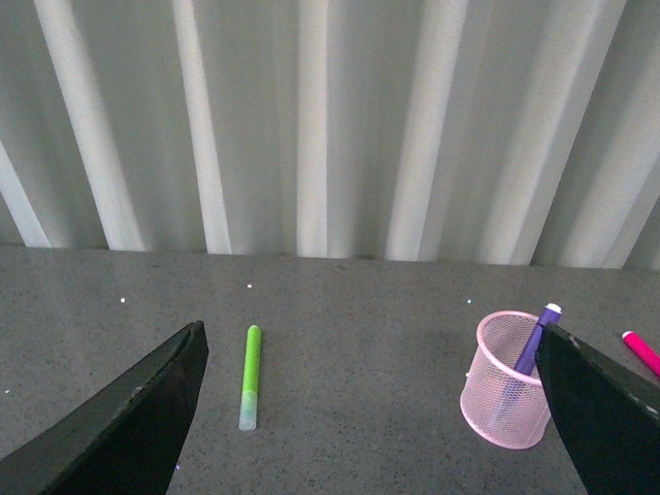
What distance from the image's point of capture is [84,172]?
24.18 inches

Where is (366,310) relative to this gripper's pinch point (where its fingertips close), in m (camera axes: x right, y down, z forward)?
(0.039, 0.055, 0.452)

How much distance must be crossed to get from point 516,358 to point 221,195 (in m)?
0.43

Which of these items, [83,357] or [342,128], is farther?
[342,128]

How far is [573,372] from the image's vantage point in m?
0.09

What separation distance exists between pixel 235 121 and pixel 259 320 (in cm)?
26.6

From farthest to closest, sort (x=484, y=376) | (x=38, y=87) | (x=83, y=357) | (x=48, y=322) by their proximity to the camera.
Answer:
(x=38, y=87) → (x=48, y=322) → (x=83, y=357) → (x=484, y=376)

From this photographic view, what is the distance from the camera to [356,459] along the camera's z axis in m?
0.37

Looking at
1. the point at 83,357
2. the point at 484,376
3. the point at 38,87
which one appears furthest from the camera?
the point at 38,87

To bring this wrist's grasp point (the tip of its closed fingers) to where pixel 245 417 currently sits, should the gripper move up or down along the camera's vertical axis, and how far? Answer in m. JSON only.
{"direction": "down", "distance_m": 0.135}

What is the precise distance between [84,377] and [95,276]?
0.20 metres

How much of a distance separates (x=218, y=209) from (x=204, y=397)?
11.27 inches

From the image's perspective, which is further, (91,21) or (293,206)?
(293,206)

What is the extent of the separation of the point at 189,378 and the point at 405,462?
1.108 feet

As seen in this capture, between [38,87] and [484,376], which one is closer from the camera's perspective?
[484,376]

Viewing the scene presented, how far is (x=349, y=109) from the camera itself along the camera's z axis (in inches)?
21.16

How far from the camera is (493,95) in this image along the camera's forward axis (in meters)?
0.56

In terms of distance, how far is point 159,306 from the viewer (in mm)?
540

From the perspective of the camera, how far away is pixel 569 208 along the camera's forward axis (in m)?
0.67

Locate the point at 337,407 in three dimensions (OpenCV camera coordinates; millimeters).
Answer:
(7, 156, 417)

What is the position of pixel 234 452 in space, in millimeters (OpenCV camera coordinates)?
(-87, 179, 369)

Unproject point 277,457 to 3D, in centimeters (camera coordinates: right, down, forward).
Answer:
(-4.7, 18.3, 36.8)

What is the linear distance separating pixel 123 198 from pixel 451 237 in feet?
1.67

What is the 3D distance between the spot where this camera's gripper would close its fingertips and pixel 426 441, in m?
0.34

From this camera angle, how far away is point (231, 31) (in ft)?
1.62

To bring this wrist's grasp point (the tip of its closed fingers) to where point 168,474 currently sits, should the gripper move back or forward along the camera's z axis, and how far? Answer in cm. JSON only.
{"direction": "back", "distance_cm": 1.8}

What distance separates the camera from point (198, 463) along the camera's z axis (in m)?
0.36
